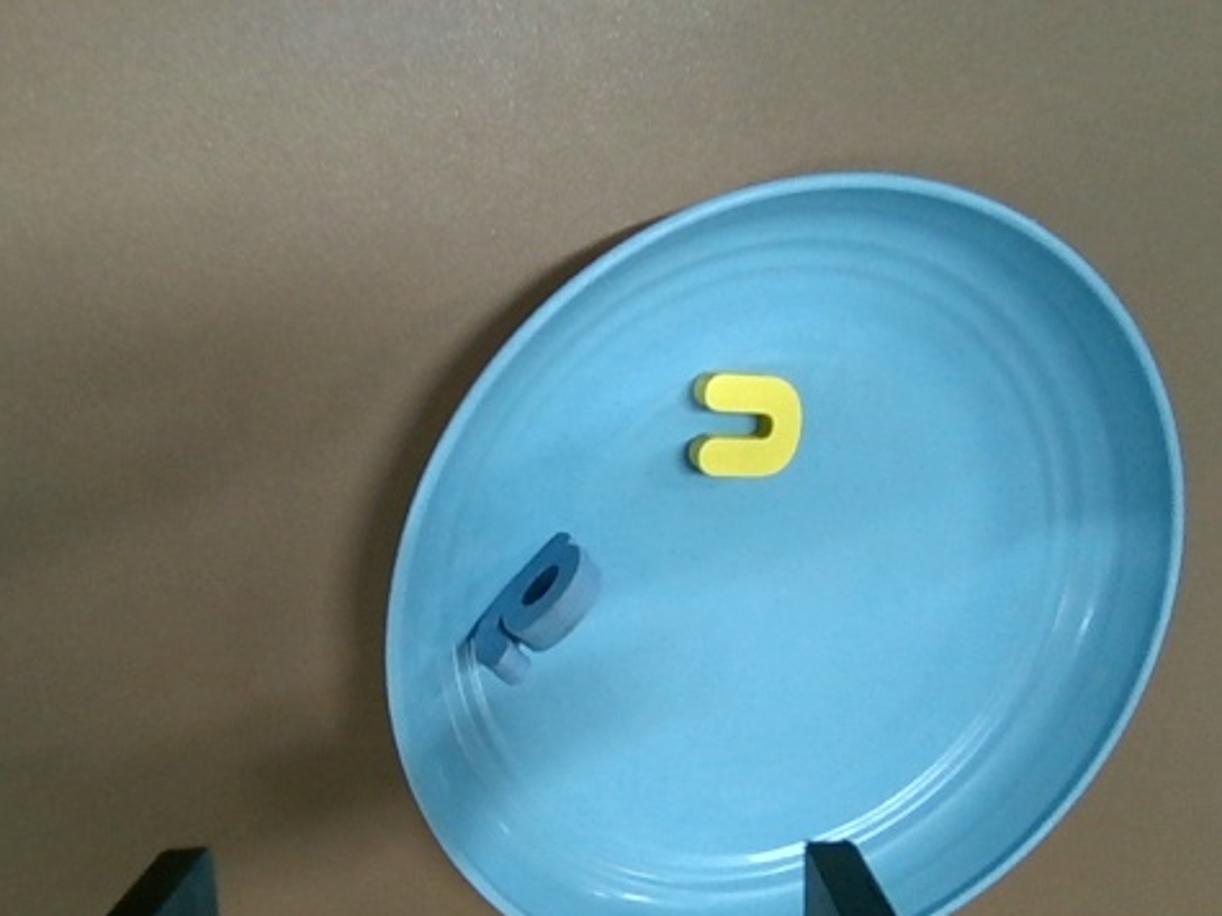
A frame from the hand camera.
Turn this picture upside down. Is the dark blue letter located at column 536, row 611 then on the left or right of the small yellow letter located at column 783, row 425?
Right
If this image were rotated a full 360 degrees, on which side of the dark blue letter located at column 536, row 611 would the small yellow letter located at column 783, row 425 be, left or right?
Right
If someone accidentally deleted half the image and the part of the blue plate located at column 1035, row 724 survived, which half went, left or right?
Left
